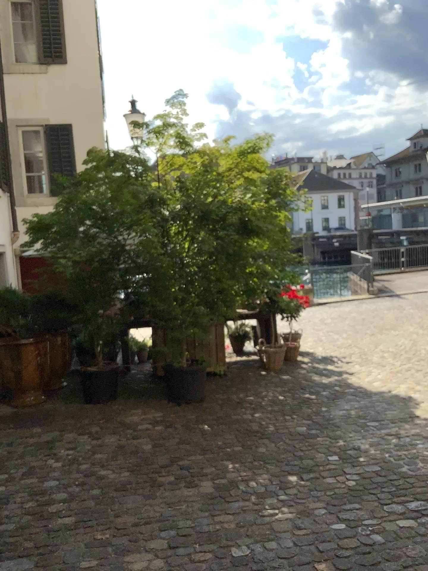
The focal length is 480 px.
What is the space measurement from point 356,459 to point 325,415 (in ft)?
3.32

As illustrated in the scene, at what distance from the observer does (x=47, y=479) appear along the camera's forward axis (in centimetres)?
334

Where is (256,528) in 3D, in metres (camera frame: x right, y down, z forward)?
(0.23, 1.33, 2.61)

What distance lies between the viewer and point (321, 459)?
3490 millimetres

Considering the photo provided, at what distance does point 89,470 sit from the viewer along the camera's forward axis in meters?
3.47

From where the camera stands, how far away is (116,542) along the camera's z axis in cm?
254

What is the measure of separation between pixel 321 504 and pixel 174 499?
90 cm

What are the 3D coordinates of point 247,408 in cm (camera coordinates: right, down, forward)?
(33, 125, 480)

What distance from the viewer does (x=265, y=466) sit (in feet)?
11.2

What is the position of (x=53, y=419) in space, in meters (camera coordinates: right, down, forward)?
(-1.62, 1.36, 4.79)

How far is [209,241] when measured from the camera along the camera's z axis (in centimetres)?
475

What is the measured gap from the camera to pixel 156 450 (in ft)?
12.5

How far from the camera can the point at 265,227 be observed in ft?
16.3

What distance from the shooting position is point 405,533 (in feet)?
8.22
